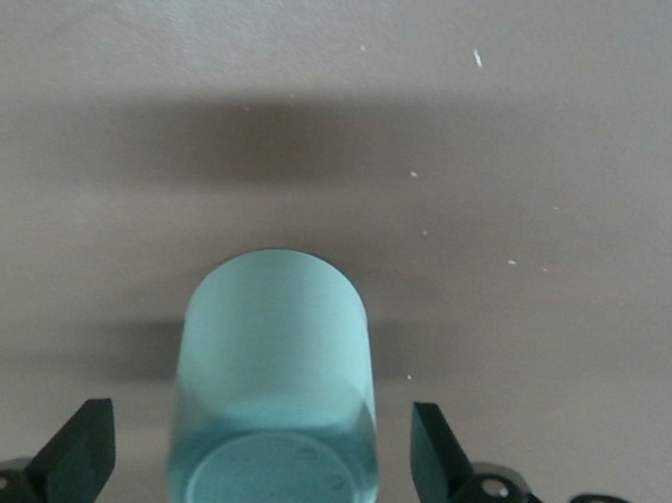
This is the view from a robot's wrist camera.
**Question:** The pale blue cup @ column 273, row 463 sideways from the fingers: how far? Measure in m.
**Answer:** 0.004 m to the right, more or less.

